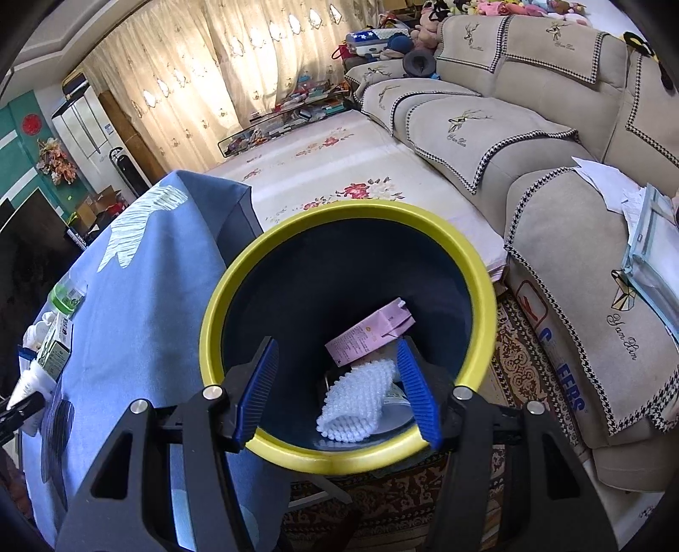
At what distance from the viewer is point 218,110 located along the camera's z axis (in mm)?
2029

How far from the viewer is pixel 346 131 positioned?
5.243ft

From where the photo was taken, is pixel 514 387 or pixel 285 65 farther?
pixel 285 65

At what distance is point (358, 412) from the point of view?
22.2 centimetres

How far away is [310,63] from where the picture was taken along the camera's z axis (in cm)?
188.7

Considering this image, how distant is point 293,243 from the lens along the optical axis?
10.32 inches

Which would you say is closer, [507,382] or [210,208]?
[210,208]

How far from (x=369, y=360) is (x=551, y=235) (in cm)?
49.9

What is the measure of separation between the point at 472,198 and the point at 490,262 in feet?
0.804

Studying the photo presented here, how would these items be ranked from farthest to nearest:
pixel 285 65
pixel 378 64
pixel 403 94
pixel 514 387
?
pixel 285 65
pixel 378 64
pixel 403 94
pixel 514 387

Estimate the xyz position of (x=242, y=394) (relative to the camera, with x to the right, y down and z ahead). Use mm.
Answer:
(-31, 38, 75)

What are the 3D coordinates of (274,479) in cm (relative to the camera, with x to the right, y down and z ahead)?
(-4.9, 15.7, 15.5)

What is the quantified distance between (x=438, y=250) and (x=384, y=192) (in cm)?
89.5

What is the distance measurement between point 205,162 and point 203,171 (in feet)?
0.341

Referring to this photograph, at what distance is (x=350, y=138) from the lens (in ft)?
4.928

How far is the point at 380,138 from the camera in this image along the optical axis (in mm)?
1399

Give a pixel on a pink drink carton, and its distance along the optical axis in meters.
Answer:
[369,336], 0.301 meters

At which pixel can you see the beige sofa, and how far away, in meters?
(552, 212), 0.431 meters

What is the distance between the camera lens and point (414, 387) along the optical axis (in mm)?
91
